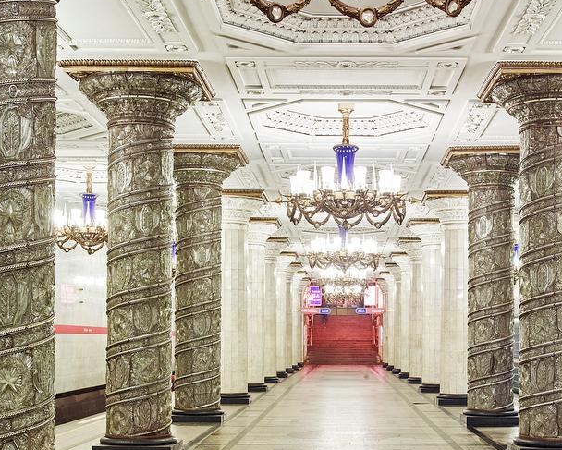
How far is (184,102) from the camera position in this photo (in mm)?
11294

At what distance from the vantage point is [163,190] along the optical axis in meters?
11.0

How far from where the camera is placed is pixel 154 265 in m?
10.9

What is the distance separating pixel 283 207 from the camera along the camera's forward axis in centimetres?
2310

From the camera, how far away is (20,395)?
21.4 feet

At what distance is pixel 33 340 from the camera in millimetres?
6579

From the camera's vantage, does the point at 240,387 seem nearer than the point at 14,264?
No

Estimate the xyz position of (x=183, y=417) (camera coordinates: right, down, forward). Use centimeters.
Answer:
(-145, 288, 1530)

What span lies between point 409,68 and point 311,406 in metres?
10.3

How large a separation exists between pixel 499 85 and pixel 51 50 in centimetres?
562

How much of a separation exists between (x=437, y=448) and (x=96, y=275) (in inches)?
498

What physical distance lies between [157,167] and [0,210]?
4.56 m

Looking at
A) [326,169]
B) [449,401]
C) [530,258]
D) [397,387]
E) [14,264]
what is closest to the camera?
[14,264]

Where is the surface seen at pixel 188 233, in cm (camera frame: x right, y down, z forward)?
(-141, 11, 1532)

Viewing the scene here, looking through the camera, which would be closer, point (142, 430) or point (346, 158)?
point (142, 430)

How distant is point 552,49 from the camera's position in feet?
32.4

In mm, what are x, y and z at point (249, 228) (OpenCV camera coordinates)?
(-769, 74, 24444)

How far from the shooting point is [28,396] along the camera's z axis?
6553mm

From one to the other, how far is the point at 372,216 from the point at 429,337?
11.5 meters

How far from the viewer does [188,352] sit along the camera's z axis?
610 inches

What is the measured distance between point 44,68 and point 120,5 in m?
2.34

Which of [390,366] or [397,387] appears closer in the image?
[397,387]

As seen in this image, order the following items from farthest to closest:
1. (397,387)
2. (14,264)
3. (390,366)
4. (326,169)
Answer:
(390,366) > (397,387) > (326,169) > (14,264)
